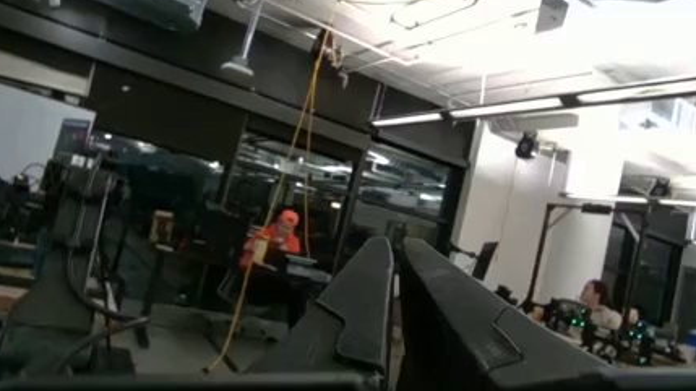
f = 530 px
**Question:** Need depth of the point at (107, 42) from the camera. Answer in cm. Answer in a sentence.
**Answer:** The z-distance from the camera to the point at (107, 42) is 216 cm.

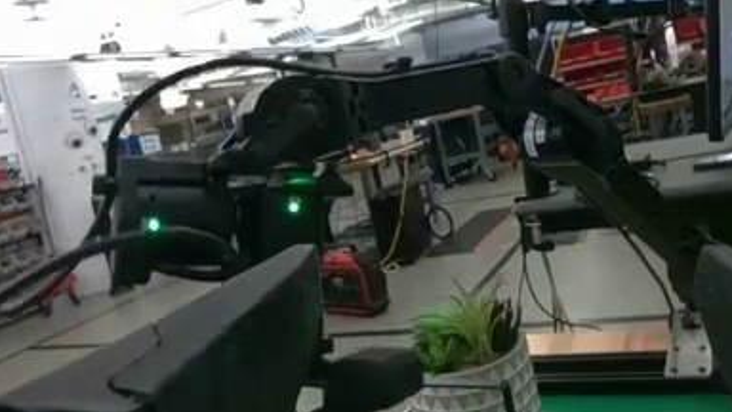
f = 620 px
**Question:** Need depth of the point at (325, 103) from the camera. Answer in cm. Answer in a sentence.
**Answer:** The z-distance from the camera to the point at (325, 103) is 41 cm.

